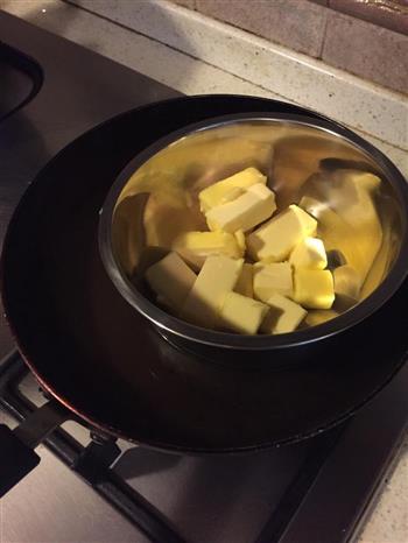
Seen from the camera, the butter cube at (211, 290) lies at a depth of 49.3 cm.
